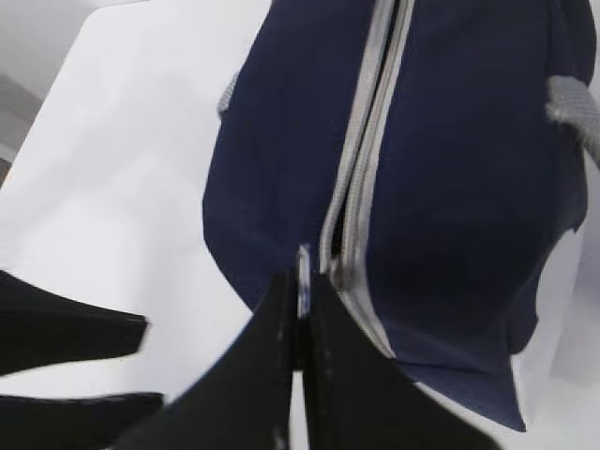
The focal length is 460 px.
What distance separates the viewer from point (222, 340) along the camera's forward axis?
41.8 cm

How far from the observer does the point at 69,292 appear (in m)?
0.511

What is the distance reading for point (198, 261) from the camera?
46.1 cm

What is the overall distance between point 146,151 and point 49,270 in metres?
0.177

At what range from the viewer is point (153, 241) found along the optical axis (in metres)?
0.493

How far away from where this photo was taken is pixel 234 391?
0.070m

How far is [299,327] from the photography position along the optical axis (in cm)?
10.6

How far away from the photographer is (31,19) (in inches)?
30.59

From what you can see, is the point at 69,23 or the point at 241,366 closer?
the point at 241,366

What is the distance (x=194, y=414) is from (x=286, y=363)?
0.87 inches

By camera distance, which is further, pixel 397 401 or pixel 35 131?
pixel 35 131

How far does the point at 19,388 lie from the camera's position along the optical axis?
1.609 feet

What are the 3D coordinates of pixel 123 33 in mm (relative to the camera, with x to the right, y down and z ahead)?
(-257, -251, 665)

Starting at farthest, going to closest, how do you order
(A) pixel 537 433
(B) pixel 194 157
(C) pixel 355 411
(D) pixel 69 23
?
(D) pixel 69 23 → (B) pixel 194 157 → (A) pixel 537 433 → (C) pixel 355 411

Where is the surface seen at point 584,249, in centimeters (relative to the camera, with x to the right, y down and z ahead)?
(20.1, 3.0, 33.1)

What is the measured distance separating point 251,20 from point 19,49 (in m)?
0.569

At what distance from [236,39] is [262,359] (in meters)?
0.540

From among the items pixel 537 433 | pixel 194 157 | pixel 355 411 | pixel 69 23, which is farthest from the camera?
pixel 69 23

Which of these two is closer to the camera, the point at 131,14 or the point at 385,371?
the point at 385,371

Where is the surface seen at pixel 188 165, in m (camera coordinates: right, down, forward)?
(-0.127, -0.048, 0.514)

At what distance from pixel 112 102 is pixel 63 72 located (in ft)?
0.463

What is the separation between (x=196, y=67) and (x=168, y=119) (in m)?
0.076

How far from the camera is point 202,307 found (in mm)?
439
